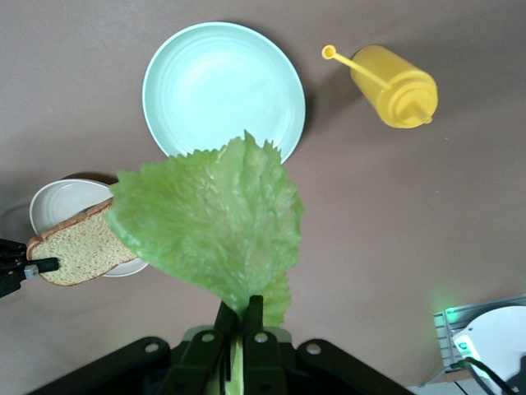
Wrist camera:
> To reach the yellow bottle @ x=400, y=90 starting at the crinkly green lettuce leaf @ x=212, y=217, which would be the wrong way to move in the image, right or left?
left
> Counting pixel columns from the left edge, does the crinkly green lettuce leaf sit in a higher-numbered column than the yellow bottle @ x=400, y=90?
no
